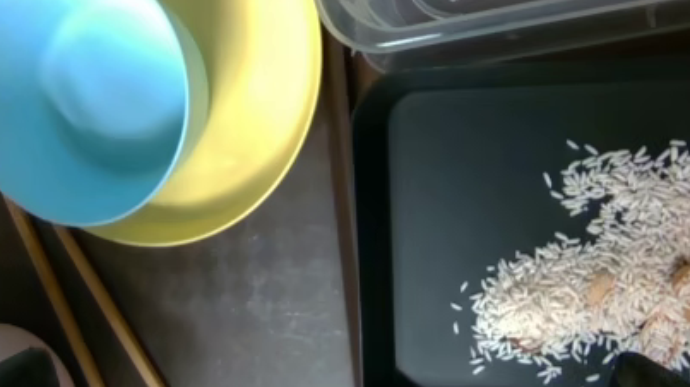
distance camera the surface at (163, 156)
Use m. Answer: 0.283m from the camera.
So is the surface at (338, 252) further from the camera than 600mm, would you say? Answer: No
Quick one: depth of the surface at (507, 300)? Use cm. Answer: It's roughly 26.0cm from the lens.
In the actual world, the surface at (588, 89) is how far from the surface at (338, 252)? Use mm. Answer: My estimate is 135mm.
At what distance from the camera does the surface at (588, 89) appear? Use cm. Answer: Around 24.0cm.
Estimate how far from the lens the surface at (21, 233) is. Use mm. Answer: 311mm or so.
